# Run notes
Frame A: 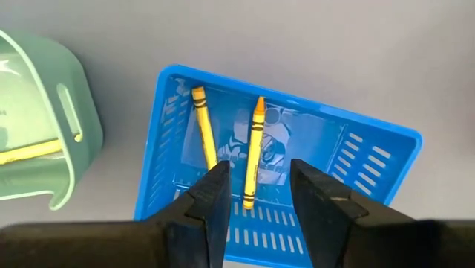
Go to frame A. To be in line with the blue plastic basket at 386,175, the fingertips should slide 3.3 inches to the right.
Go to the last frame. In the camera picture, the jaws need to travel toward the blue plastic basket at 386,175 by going down.
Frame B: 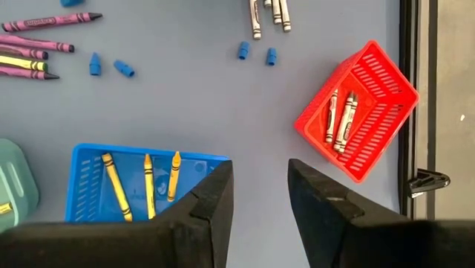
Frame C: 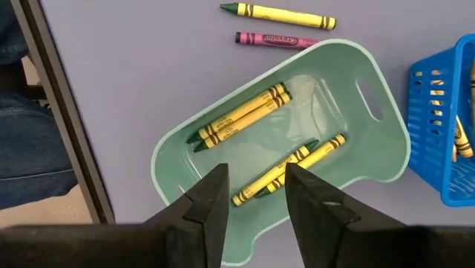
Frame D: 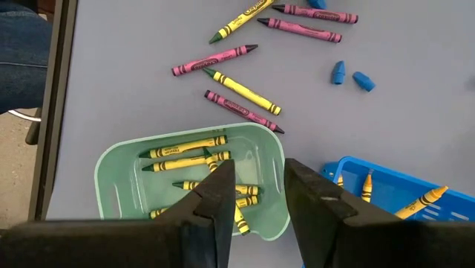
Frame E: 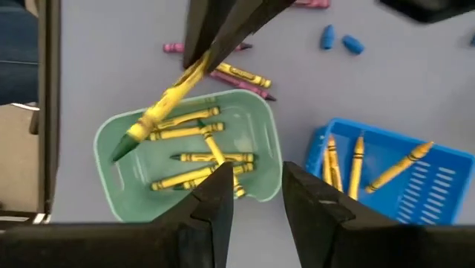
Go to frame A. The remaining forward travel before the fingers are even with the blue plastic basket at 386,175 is 1.5 inches.
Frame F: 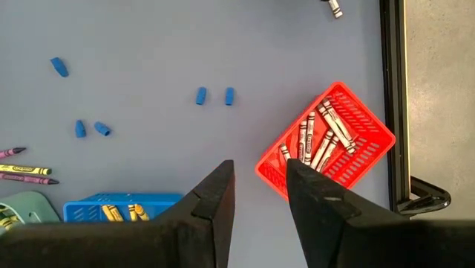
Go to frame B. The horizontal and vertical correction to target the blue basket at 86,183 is 6.5 inches to the left and 3.0 inches down.
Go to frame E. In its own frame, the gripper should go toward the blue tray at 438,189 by 7.9 inches to the right and 3.5 inches down.
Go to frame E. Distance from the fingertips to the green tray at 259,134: 6.1 inches.
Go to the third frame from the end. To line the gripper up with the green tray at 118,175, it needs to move 4.7 inches to the left.
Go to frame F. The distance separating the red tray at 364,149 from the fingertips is 11.0 inches.
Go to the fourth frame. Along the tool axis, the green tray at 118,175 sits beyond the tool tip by 4.0 inches.
